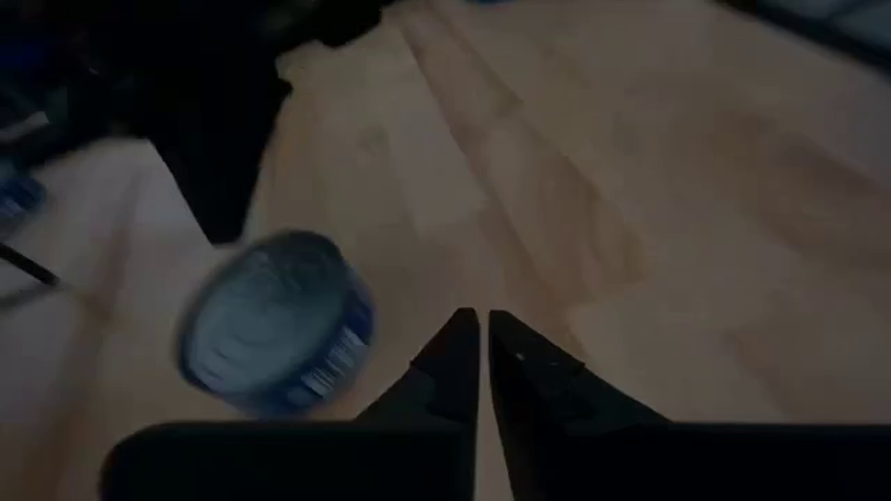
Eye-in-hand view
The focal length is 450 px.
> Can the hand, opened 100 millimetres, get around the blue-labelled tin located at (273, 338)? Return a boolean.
true
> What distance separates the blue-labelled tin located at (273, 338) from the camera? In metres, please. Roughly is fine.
0.19 metres
